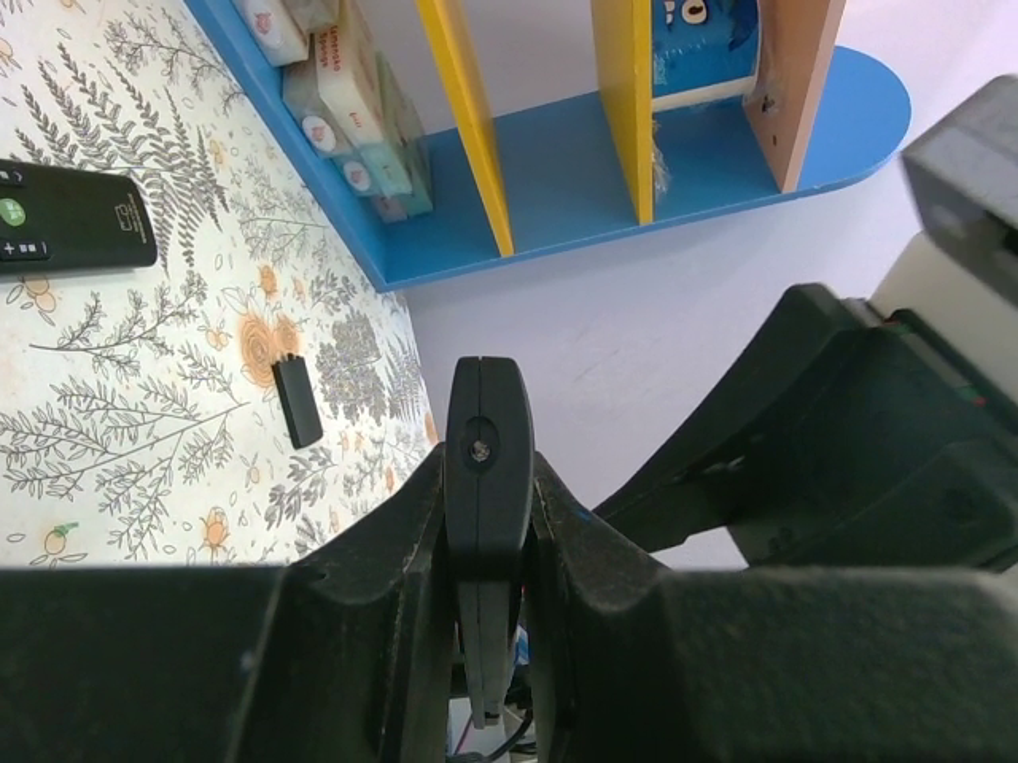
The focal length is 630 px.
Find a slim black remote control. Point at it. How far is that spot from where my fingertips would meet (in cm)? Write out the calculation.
Where the fingertips would meet: at (490, 462), depth ~ 14.9 cm
Slim black remote control: at (66, 218), depth ~ 22.4 cm
Forward = object depth - fingertip depth = 22.4 - 14.9 = 7.5 cm
Right of the fingertips ~ -15.5 cm
Down from the fingertips ~ -7.9 cm
Straight-line distance = sqrt(forward**2 + right**2 + down**2) = sqrt(7.5**2 + (-15.5)**2 + (-7.9)**2) = 18.9 cm
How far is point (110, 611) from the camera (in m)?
0.03
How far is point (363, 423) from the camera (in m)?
0.52
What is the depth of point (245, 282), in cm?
37.4
